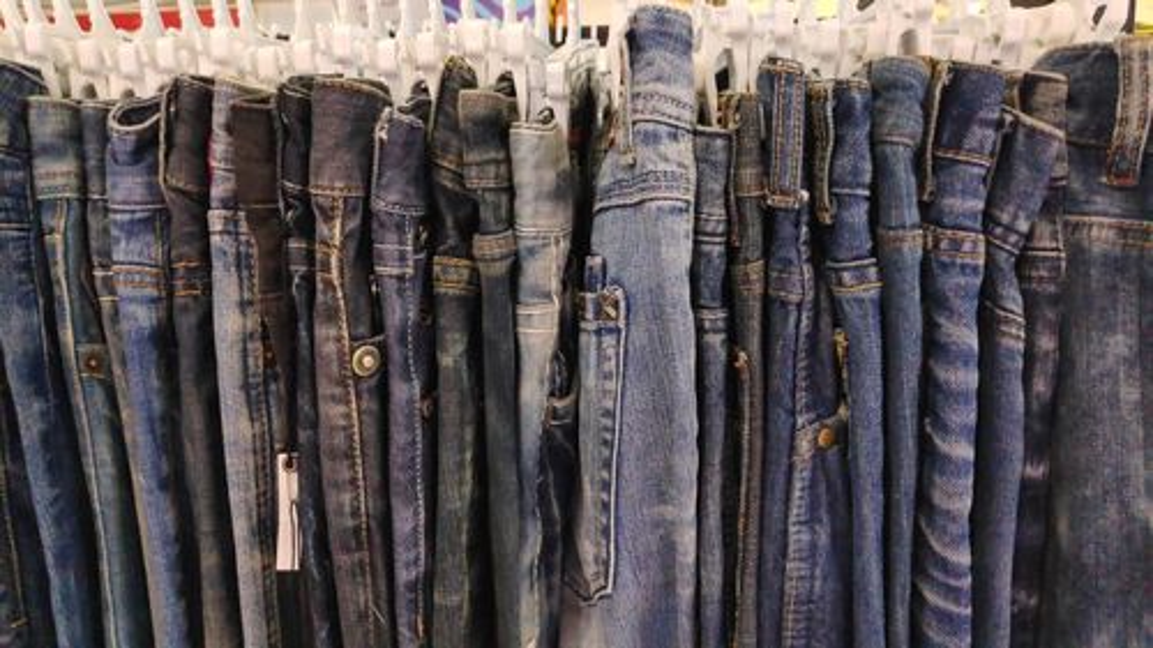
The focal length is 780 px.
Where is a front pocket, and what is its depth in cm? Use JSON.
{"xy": [598, 436], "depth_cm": 31.0}
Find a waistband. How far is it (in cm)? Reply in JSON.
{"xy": [344, 134], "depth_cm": 30.7}
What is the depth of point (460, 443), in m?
0.321
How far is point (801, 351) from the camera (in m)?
0.316
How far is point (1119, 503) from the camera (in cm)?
32.0
